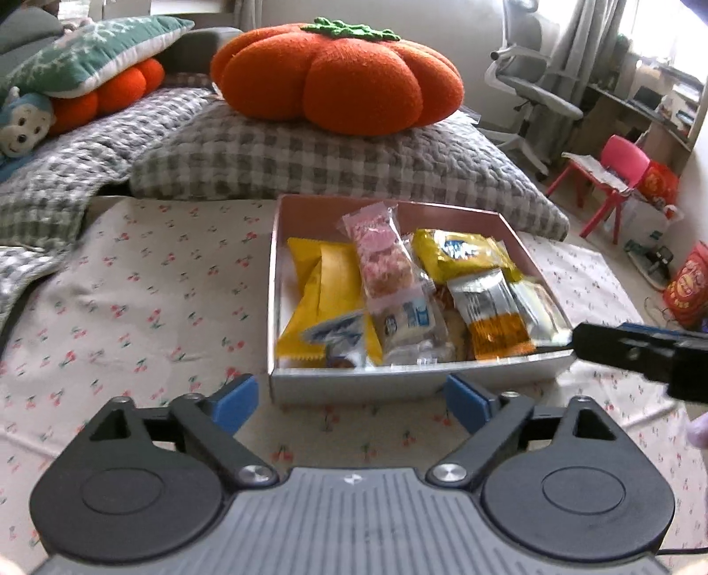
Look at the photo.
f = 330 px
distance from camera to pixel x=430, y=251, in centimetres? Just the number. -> 25.0
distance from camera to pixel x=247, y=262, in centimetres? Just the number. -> 30.1
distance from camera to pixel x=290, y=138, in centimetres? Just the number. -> 36.1
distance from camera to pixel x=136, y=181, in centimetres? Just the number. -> 33.2
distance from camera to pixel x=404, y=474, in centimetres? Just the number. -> 6.0
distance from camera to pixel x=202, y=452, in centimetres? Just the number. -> 6.9
